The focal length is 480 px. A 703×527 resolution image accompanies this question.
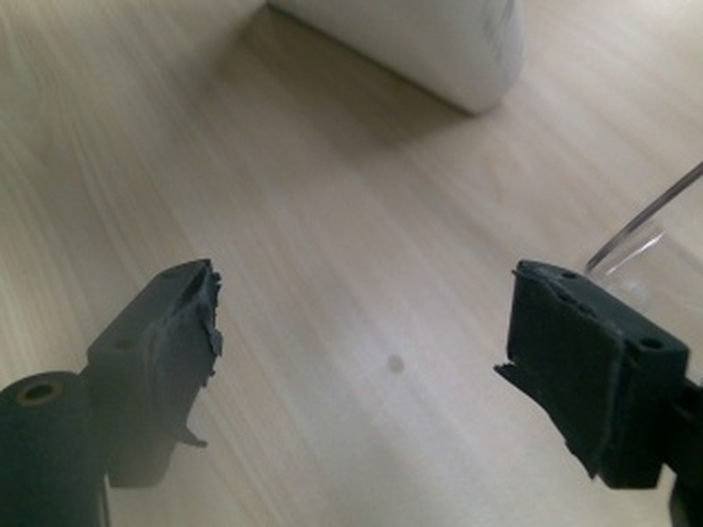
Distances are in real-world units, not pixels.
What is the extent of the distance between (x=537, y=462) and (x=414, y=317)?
6.6 cm

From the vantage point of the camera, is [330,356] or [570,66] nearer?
[330,356]

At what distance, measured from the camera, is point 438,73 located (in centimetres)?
23.2

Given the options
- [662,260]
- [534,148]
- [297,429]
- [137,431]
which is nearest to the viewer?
[137,431]

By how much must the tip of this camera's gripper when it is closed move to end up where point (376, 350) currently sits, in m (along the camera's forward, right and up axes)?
(0.072, 0.008, -0.027)

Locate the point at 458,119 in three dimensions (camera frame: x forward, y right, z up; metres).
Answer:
(0.248, 0.054, 0.074)

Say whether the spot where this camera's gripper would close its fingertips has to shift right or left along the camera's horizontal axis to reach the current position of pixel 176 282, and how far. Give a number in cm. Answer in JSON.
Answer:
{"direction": "left", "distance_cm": 3.5}

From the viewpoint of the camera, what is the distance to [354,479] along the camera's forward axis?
6.37 inches

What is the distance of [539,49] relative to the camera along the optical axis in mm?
281

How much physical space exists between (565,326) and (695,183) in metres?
0.208

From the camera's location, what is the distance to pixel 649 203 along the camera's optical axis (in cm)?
23.1

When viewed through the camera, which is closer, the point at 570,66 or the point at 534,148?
the point at 534,148

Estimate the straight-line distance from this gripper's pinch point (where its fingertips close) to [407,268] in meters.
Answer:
0.093

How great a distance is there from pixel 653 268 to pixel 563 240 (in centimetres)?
3.9

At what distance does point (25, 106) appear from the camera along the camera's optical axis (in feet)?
0.757

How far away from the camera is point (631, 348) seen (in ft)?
0.234

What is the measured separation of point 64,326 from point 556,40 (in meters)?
0.298

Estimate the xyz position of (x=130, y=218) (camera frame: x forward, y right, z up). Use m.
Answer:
(0.204, -0.097, 0.020)

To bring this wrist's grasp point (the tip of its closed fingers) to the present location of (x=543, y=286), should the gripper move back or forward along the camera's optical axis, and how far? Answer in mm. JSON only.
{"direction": "back", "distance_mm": 23}

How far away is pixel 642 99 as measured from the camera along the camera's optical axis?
0.873ft

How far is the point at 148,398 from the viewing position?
6.8 cm

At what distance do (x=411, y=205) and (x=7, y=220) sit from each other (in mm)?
179

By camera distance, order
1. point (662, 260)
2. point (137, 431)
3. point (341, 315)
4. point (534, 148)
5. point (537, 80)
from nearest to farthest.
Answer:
1. point (137, 431)
2. point (341, 315)
3. point (662, 260)
4. point (534, 148)
5. point (537, 80)

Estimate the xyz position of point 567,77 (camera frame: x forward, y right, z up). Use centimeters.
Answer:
(27.0, 11.9, 10.3)

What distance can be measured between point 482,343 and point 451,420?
0.109 ft

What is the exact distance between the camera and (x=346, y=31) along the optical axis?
251 millimetres
